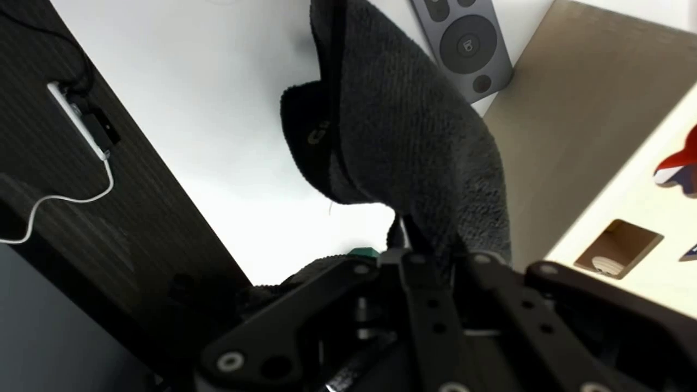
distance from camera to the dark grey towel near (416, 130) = 0.151 m
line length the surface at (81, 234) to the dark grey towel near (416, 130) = 1.532 m
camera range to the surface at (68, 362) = 1.410 m
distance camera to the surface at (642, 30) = 0.188 m
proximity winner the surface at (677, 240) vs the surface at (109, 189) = the surface at (677, 240)
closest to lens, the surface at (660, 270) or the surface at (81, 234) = the surface at (660, 270)
